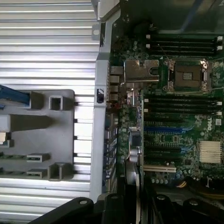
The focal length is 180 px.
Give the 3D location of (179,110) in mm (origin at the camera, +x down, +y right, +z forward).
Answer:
(-4, 142, 382)

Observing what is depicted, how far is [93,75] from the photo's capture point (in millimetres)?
431

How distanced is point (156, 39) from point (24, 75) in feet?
1.051

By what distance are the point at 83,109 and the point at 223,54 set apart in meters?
0.328

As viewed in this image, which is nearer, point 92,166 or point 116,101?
point 92,166

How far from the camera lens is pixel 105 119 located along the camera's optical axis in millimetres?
249

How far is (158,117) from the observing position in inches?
15.23

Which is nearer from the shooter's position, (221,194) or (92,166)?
(92,166)

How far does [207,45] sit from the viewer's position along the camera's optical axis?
1.242ft

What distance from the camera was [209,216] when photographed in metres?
0.084

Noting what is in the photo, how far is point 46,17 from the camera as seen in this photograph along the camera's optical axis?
1.477 feet

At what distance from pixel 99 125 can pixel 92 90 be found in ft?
0.640

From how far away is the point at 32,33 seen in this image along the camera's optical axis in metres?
0.453

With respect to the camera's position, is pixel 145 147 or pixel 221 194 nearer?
pixel 221 194

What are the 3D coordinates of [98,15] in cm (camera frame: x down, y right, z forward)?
(-14.0, -2.0, 26.6)

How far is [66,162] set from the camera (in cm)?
42.2

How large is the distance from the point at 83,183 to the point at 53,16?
0.402 meters
